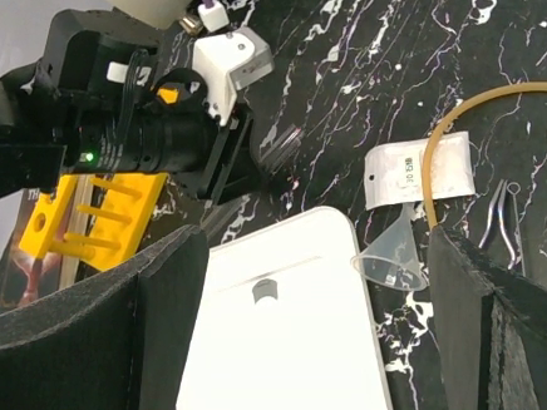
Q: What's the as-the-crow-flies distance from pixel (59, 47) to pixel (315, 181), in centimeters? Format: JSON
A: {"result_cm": 25.9}
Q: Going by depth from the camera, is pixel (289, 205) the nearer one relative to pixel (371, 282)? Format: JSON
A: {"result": false}
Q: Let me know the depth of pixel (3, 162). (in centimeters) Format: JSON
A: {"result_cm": 36.6}
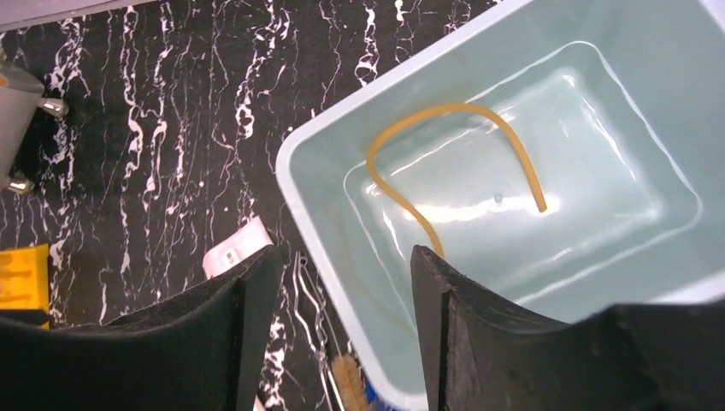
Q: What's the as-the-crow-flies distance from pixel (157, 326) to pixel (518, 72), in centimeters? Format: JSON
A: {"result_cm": 35.0}
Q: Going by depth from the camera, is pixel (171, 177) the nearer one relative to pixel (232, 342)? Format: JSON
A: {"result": false}
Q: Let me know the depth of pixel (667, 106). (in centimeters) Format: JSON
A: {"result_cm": 30.0}
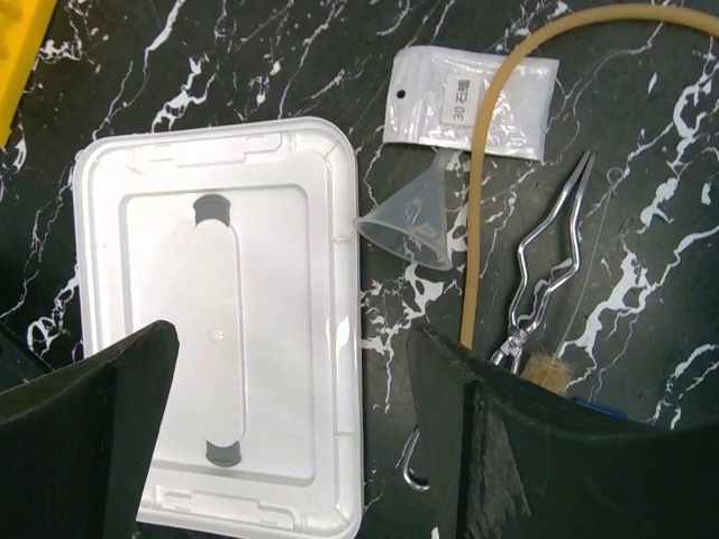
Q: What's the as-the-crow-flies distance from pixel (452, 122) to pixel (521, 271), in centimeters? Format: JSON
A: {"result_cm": 9.7}
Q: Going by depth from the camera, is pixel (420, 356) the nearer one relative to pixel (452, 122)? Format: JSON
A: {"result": true}
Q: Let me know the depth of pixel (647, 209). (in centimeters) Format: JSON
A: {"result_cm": 29.5}
